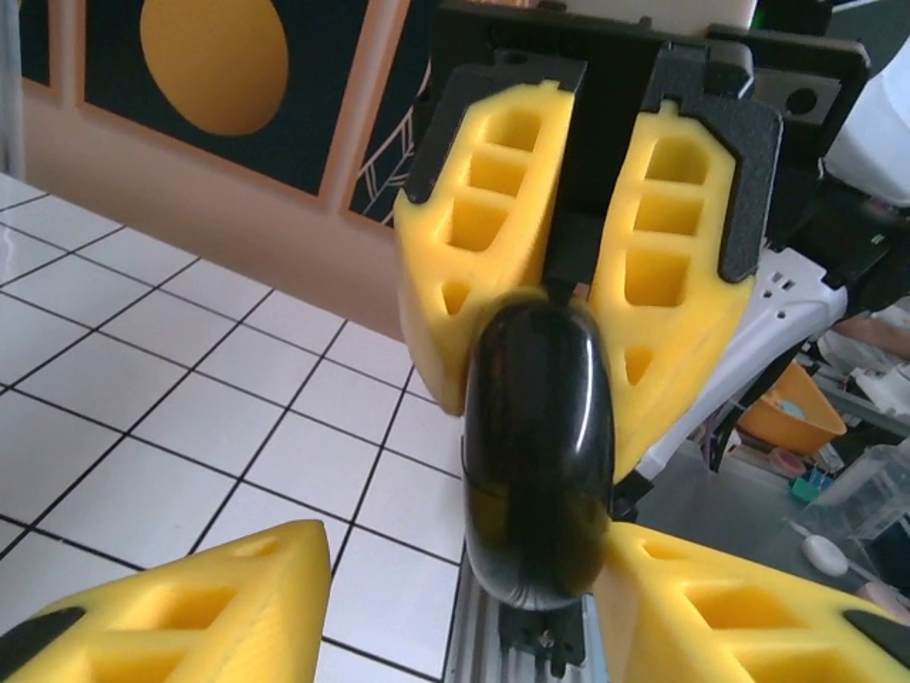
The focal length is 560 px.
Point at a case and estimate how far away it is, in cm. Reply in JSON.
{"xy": [541, 427], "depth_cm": 7.2}
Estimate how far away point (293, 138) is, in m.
0.681
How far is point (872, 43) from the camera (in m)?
0.201
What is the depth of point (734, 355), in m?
0.402
